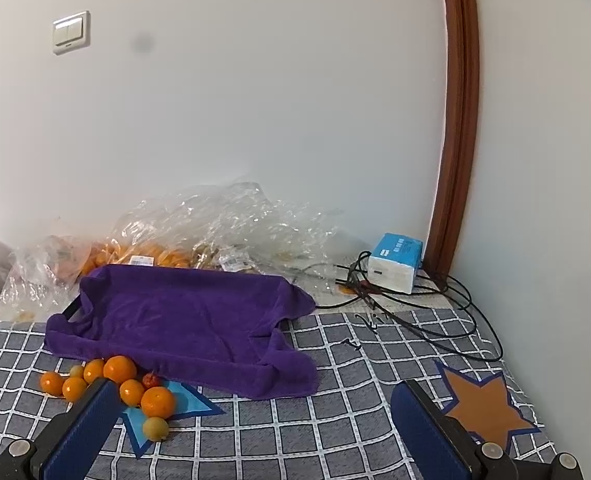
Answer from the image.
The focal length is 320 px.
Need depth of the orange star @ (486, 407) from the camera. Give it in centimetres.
31.7 cm from the camera.
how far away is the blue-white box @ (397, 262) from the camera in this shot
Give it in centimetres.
Maybe 54.6 cm.
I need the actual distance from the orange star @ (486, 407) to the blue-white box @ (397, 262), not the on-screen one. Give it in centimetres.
The distance is about 29.1 cm.
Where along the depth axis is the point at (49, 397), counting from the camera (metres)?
The point at (49, 397) sits about 0.272 m away.
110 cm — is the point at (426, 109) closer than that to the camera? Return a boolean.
true
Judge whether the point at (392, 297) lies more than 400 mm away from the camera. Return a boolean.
true
